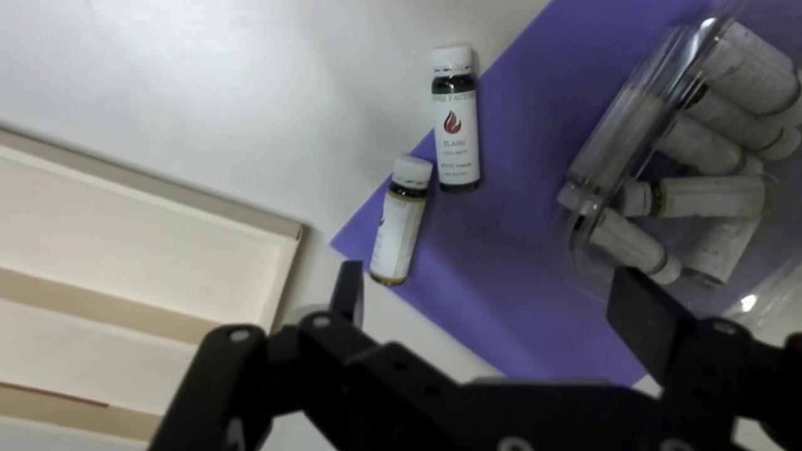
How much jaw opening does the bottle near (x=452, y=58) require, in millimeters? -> 24 mm.
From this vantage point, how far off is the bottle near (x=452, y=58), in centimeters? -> 25.9 cm.
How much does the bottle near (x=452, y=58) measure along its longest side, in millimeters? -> 84 mm.
